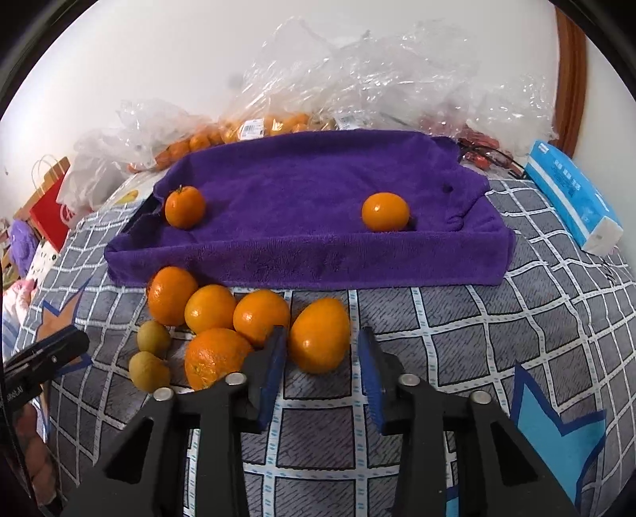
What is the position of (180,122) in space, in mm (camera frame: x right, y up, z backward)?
(-251, 263, -320)

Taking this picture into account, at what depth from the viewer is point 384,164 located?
10.26 inches

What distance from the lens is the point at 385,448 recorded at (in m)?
0.091

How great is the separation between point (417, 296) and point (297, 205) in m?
0.133

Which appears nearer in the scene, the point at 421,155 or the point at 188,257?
the point at 188,257

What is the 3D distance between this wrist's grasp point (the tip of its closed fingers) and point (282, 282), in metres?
0.048

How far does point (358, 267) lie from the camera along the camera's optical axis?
0.147m

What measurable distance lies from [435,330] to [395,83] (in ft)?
1.005

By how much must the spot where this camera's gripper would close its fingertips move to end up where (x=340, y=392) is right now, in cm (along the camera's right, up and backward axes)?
(0.8, -2.6, 1.4)

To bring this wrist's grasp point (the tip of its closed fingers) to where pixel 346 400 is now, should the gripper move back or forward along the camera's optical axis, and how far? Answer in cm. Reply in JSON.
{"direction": "back", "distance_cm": 1.8}

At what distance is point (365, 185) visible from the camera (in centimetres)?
23.2

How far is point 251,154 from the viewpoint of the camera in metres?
0.282

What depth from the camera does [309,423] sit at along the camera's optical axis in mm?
105

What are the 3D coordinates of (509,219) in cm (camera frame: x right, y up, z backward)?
(19.1, 5.3, -19.4)

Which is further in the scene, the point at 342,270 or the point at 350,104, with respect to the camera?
the point at 350,104

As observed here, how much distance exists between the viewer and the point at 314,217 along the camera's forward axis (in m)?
0.204

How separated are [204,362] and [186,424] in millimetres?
41

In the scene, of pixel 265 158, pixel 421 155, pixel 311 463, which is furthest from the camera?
pixel 265 158

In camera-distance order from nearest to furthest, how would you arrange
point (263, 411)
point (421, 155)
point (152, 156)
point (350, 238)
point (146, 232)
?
point (263, 411) < point (350, 238) < point (146, 232) < point (421, 155) < point (152, 156)

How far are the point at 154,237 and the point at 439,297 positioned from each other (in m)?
0.257

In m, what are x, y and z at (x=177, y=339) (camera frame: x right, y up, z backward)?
(-0.098, -0.046, -0.140)

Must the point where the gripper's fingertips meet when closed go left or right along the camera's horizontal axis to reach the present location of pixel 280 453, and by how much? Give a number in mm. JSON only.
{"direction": "left", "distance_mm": 22}

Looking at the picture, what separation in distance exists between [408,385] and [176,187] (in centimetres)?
30.5

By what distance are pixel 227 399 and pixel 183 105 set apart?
57.8cm

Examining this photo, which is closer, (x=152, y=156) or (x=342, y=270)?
(x=342, y=270)

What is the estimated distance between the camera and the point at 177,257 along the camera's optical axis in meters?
0.146

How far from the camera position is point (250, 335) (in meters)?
0.121
